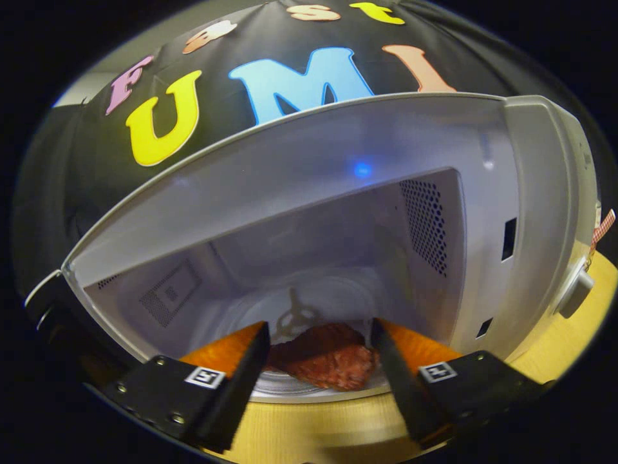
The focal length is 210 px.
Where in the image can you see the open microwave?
[313,212]

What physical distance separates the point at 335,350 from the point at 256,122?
1.667 feet

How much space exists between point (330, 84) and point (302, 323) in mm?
551

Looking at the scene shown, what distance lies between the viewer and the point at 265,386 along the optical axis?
0.142 meters

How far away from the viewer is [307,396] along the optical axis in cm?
12.6

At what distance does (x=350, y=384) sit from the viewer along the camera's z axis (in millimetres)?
120

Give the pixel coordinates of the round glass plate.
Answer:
(311, 391)

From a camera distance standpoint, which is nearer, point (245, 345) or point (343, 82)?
point (245, 345)

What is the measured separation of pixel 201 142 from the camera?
0.433m

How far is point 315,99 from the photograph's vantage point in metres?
0.396

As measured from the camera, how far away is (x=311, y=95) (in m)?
0.394

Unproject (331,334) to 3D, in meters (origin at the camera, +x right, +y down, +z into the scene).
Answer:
(0.021, 0.111, 0.178)

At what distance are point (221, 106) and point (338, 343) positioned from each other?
589 millimetres

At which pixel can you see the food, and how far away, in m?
[328,360], 0.148 m

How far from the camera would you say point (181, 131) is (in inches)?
16.62

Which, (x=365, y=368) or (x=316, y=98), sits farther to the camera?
(x=316, y=98)

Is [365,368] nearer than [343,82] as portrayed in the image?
Yes

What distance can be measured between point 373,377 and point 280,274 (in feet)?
0.737

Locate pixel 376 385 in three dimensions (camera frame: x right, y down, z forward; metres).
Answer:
(0.052, 0.139, 0.118)

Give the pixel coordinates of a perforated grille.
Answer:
(425, 225)

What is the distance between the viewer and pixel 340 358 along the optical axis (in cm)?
14.7

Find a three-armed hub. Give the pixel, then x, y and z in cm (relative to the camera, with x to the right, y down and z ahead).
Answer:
(297, 317), at (-1.6, 11.9, 23.8)

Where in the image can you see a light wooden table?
(325, 428)
